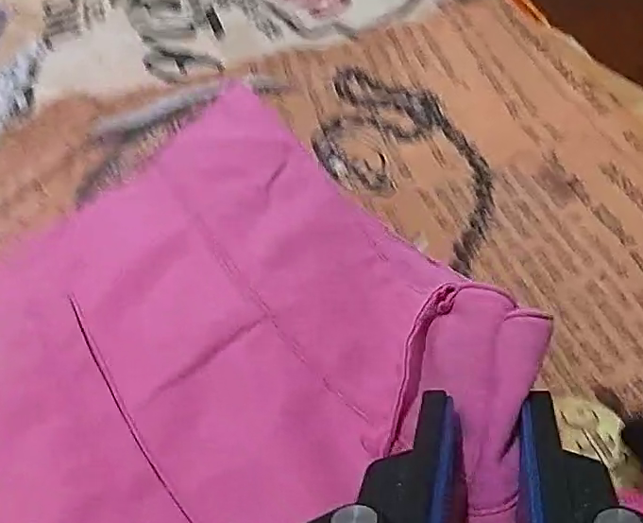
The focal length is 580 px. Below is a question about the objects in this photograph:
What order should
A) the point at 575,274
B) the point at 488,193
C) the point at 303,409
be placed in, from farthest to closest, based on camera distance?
the point at 488,193 > the point at 575,274 > the point at 303,409

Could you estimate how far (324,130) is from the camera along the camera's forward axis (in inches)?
12.90

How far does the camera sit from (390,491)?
84 mm

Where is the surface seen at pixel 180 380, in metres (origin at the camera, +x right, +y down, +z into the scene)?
(-0.046, 0.036, 0.177)

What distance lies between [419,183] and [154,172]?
0.13m

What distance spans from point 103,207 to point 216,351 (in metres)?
0.12

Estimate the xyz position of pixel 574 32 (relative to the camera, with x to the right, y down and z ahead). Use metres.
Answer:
(0.590, -0.571, 1.245)

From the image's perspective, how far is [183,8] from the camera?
0.47m

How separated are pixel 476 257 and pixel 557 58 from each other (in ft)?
0.60

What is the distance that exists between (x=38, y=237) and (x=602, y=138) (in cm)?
30.1

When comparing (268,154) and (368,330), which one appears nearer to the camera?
(368,330)

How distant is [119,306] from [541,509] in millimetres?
170

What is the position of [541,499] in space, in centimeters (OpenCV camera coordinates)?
(3.1, 3.6, 7.7)

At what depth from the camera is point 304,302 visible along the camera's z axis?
183 mm

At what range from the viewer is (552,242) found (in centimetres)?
24.8

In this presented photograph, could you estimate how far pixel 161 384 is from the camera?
178 millimetres

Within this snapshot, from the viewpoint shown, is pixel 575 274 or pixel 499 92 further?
pixel 499 92

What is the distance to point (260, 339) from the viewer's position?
0.584 feet

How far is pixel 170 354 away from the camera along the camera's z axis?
18.5 centimetres

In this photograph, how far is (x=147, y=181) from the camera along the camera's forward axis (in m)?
0.26

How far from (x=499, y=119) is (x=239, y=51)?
0.20m

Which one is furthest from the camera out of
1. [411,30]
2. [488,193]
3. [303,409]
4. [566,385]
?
[411,30]

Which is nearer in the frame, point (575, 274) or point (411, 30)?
point (575, 274)
